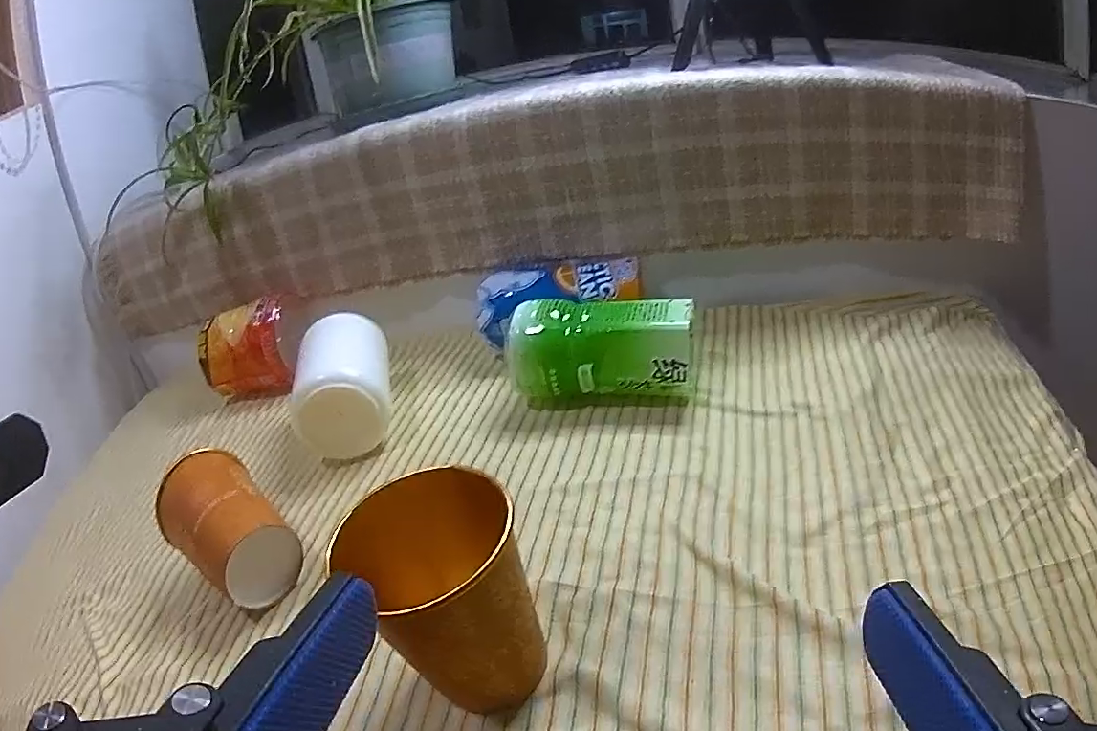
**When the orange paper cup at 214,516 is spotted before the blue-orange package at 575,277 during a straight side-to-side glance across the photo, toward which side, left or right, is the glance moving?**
right

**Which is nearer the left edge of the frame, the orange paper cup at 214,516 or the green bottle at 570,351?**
the orange paper cup

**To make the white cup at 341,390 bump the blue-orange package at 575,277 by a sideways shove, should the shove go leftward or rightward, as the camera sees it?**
rightward

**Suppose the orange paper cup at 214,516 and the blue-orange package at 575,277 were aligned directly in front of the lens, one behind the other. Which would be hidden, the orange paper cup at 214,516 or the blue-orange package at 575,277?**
the blue-orange package

